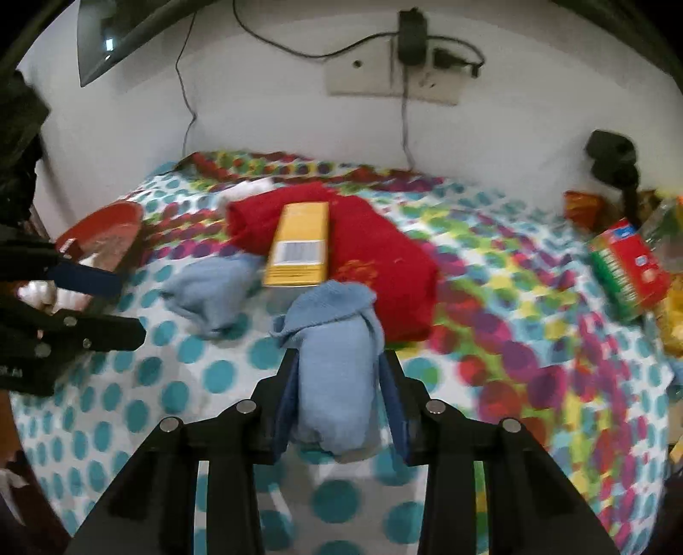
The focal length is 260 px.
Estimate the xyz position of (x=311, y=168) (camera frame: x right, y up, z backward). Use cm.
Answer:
(-4.2, 17.7, -35.3)

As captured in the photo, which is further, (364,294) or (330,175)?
(330,175)

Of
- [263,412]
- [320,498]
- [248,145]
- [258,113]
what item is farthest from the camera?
[248,145]

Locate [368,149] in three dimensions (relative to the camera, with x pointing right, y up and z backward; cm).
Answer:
(3.8, 19.6, -32.8)

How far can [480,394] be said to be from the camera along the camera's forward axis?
0.435 ft

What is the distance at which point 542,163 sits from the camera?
248 mm

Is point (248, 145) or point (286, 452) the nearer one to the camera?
point (286, 452)

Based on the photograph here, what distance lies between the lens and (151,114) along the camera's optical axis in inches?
13.35

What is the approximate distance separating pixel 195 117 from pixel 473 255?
0.483 m

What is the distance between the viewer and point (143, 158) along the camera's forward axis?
424 mm

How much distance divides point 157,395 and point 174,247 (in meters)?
0.175

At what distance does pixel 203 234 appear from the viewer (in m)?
0.260

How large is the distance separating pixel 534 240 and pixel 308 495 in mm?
316

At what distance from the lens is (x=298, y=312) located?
0.407 ft

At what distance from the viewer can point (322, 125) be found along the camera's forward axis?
0.318m

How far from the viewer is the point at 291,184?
330mm

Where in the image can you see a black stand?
[615,158]

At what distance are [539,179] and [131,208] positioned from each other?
57.8 centimetres
